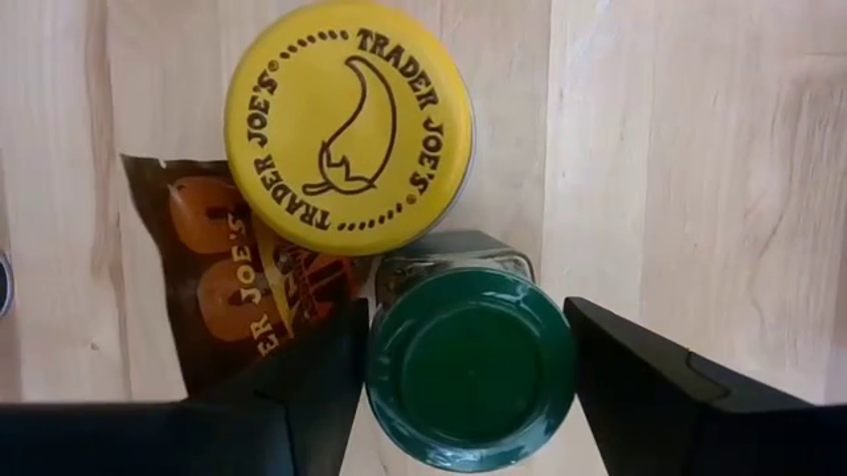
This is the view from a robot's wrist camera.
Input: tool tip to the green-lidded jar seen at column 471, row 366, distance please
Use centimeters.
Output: 2.4
